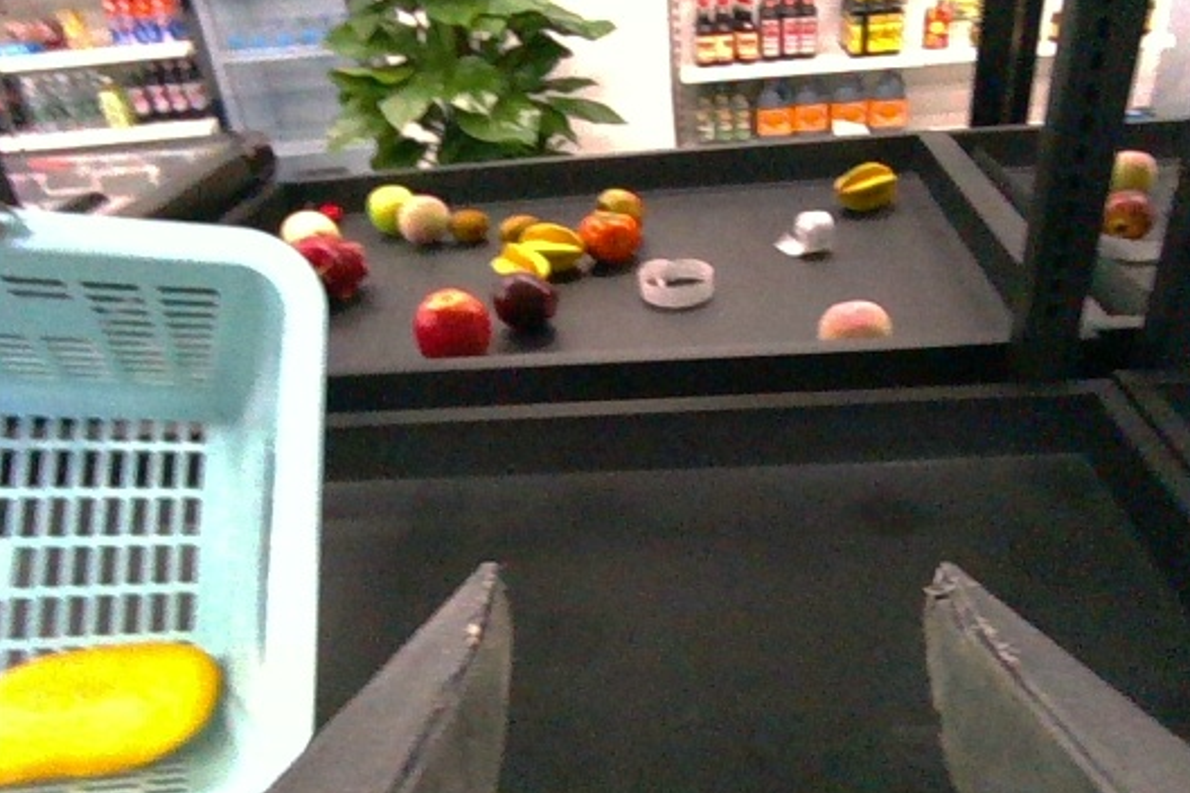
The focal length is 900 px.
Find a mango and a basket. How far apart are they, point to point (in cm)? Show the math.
Mango: at (86, 713), depth: about 43.8 cm
Basket: at (104, 420), depth: about 52.2 cm
Difference across the image: about 14.7 cm
Depth difference = 52.2 - 43.8 = 8.4 cm
Straight-line distance = sqrt(difference across the image^2 + depth difference^2) = sqrt(14.7^2 + 8.4^2) = 16.9 cm
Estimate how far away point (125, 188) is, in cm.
140.4
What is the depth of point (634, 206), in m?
1.379
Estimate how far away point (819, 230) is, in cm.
128.7
